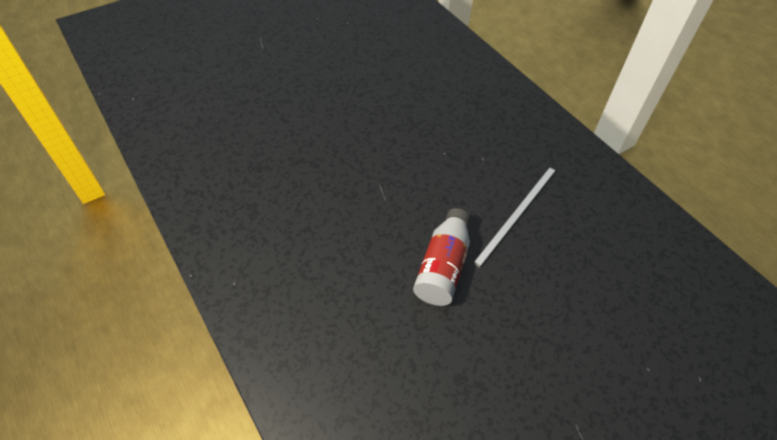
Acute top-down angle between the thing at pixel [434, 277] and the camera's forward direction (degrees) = 17
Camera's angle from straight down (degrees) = 36
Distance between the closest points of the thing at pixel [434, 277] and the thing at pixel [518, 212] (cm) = 1.6
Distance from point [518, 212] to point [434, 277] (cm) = 17.9
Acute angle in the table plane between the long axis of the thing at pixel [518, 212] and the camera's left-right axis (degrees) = 53
